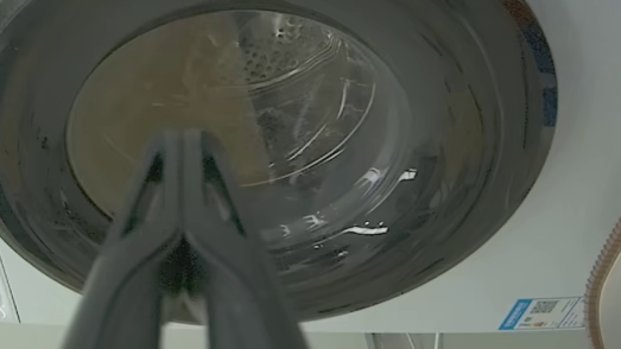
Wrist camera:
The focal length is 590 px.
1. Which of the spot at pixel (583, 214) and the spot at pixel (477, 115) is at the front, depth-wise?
The spot at pixel (477, 115).
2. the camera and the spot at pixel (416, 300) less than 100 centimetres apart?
Yep.
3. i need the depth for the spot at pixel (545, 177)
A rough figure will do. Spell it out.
Sixty-one centimetres.
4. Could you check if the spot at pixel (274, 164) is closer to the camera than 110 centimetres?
Yep.
